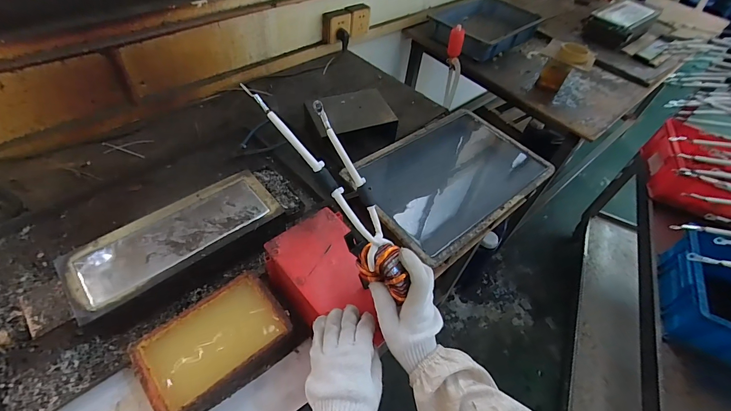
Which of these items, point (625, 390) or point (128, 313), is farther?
point (625, 390)

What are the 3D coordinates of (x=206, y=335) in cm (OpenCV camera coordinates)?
(-23.9, 19.6, 52.4)

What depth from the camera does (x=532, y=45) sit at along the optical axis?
4.948 feet

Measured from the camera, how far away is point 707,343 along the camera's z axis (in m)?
0.846

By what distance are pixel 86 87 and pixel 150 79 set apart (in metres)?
0.137

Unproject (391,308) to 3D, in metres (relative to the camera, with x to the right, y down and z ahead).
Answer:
(0.033, 0.131, 0.443)

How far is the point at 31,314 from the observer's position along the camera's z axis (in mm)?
513

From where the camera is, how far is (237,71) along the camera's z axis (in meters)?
1.050

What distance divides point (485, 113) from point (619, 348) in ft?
5.377

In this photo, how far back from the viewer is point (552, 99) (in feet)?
4.126

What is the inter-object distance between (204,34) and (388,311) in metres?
0.896

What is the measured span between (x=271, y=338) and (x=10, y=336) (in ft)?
1.263

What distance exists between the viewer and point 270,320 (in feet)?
1.774

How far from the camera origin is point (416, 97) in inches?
42.76

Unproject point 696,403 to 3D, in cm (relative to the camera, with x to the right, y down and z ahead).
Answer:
(78.7, 47.1, 83.1)

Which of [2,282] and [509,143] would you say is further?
[509,143]

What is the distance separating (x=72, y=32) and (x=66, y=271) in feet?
1.760

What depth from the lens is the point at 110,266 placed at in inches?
22.08

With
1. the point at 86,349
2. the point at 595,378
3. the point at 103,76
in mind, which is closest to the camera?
the point at 86,349

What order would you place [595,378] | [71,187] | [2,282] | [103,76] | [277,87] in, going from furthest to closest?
[595,378] > [277,87] > [103,76] > [71,187] > [2,282]

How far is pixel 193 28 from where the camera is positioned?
0.907 meters

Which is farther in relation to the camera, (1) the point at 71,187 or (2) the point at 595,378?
(2) the point at 595,378

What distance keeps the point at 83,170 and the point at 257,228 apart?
488 mm
